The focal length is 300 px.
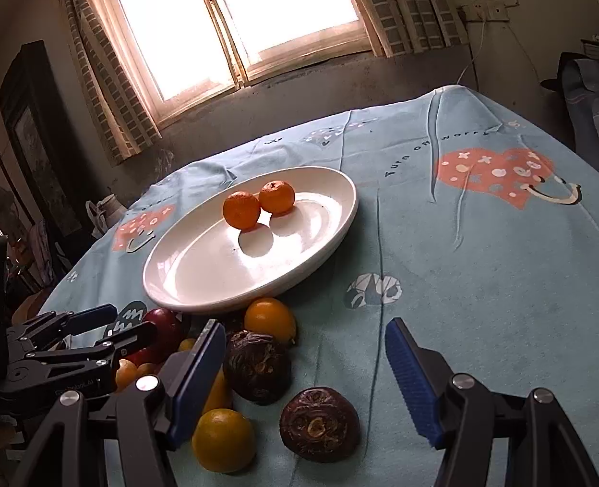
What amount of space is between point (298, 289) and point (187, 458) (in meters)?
0.164

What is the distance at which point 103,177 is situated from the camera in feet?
4.774

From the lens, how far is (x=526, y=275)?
15.8 centimetres

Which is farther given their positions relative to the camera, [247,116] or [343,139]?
[247,116]

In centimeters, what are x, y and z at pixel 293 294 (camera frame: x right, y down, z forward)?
(-0.5, 4.3, 24.8)

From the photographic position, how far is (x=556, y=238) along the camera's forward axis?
165mm

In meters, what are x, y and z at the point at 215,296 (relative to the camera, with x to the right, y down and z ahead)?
(-0.082, 0.051, 0.277)

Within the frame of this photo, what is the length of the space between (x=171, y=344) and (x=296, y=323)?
10.6cm

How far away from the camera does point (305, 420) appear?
0.135m

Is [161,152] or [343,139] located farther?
[161,152]

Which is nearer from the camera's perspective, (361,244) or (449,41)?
(361,244)

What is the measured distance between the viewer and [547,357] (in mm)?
110

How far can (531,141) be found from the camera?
0.956 ft

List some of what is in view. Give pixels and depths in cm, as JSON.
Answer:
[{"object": "white plate", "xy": [215, 281], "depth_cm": 29.8}, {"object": "dark brown fruit", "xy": [319, 425], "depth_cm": 13.2}]

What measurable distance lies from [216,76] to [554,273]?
51.72 inches

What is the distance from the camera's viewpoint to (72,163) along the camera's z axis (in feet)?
4.235

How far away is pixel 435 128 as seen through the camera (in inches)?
15.57

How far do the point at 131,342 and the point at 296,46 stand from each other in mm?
1162
